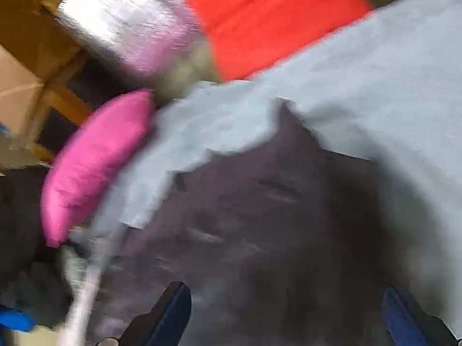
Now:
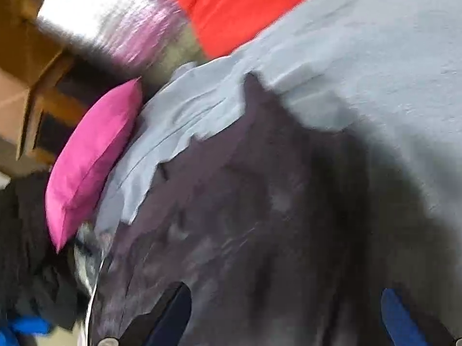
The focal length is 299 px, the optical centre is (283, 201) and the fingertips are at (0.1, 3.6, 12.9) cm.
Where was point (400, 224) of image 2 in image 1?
[409, 237]
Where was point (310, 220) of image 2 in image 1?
[323, 232]
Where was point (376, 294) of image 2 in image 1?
[379, 295]
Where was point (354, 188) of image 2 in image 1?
[365, 207]
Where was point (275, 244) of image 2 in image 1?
[286, 251]
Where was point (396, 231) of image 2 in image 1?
[405, 243]
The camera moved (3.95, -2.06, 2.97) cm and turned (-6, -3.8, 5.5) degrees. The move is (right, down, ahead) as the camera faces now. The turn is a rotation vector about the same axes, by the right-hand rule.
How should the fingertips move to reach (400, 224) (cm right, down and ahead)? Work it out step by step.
In image 1: (409, 237)
Lens distortion: too large to triangulate
Depth ≈ 17.9 cm
Right of the camera ≈ 7.4 cm
Down from the camera ≈ 1.5 cm
Offset = (right, down, depth) − fingertips = (7.4, 1.5, 17.9) − (0.1, 3.6, 12.9) = (7.3, -2.1, 5.0) cm
Is that point where the fingertips would close? no
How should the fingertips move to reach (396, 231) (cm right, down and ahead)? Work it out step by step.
In image 1: (405, 243)
Lens distortion: too large to triangulate
Depth ≈ 17.9 cm
Right of the camera ≈ 7.2 cm
Down from the camera ≈ 1.9 cm
Offset = (right, down, depth) − fingertips = (7.2, 1.9, 17.9) − (0.1, 3.6, 12.9) = (7.1, -1.7, 5.0) cm
Is that point where the fingertips would close? no
